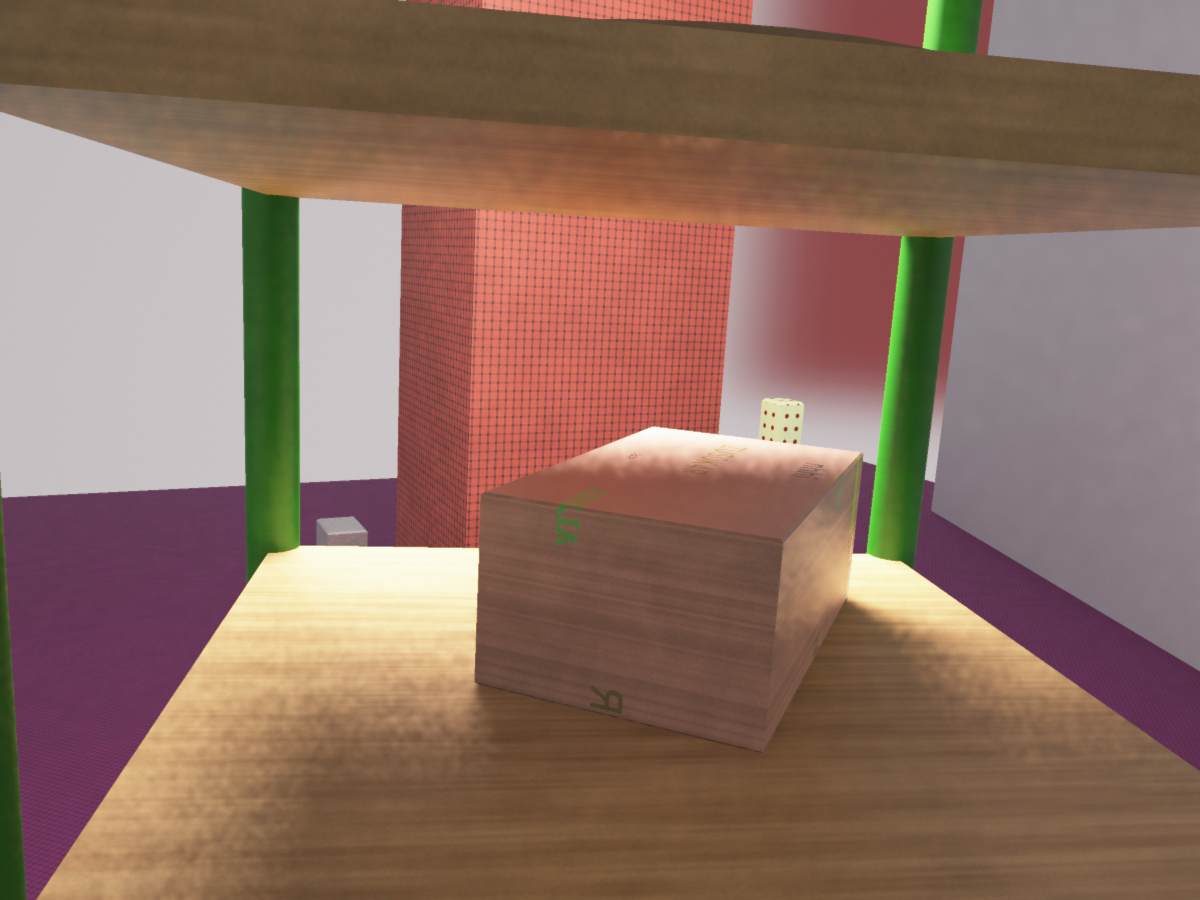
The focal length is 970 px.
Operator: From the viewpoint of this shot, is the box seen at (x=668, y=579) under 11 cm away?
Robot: no
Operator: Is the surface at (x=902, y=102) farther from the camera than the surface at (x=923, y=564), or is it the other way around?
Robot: the surface at (x=923, y=564)
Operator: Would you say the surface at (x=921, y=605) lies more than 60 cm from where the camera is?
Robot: no
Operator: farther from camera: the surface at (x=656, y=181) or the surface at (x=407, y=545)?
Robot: the surface at (x=407, y=545)
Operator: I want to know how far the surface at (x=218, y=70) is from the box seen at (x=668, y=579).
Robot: 16.0 cm
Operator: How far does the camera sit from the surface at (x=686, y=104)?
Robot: 13.6 cm
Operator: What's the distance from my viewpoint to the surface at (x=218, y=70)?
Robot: 12.8 cm
